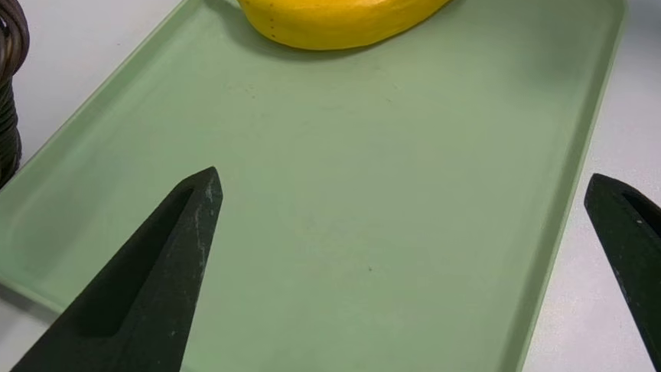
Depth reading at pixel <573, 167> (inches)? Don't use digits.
Eleven inches
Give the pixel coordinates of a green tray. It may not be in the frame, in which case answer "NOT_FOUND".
<337, 230>
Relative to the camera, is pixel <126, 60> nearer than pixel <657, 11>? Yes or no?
Yes
